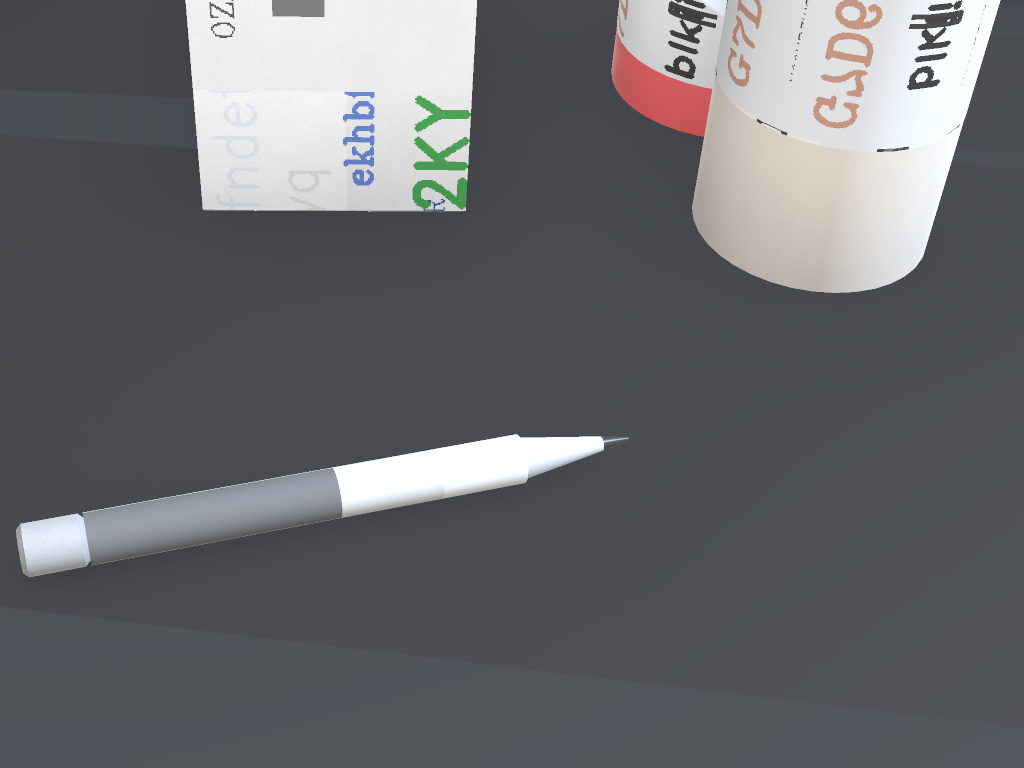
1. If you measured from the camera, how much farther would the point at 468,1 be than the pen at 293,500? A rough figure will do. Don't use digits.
five centimetres
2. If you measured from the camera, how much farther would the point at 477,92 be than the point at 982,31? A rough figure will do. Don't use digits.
nine centimetres
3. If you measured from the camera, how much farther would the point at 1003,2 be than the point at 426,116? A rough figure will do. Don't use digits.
thirteen centimetres
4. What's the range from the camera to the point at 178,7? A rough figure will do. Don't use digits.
forty-five centimetres
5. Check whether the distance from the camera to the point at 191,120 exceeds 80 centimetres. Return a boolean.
false
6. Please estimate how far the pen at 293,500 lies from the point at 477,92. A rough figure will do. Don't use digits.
seventeen centimetres
